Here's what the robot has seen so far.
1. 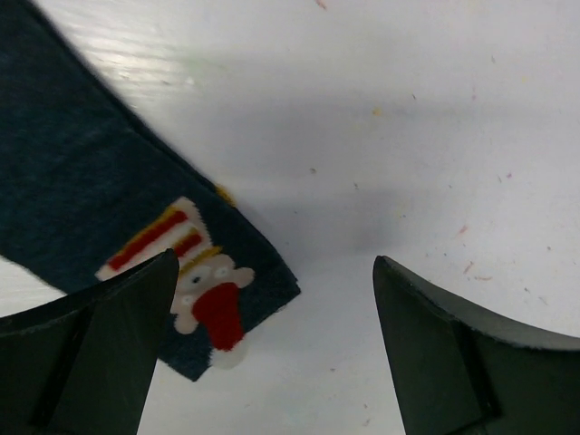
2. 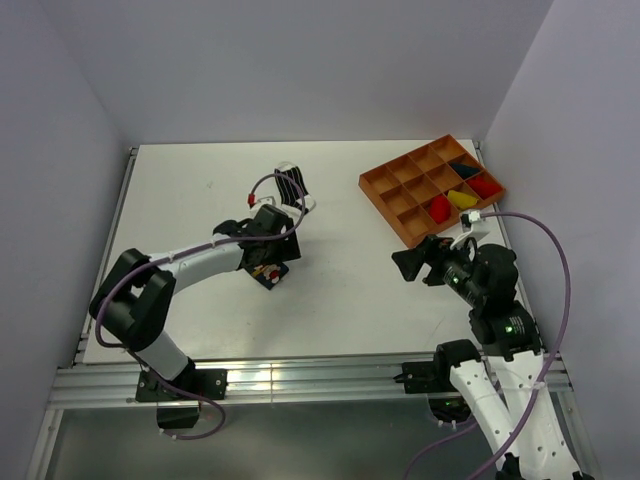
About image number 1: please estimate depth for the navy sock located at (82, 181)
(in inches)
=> 5.9 inches
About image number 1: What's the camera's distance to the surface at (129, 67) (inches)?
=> 5.8 inches
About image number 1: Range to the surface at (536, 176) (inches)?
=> 8.5 inches
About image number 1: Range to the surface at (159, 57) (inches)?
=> 5.9 inches
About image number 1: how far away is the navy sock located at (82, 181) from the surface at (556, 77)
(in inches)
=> 10.0 inches
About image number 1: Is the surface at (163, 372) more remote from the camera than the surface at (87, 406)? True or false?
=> true
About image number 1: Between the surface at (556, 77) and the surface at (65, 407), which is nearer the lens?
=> the surface at (65, 407)
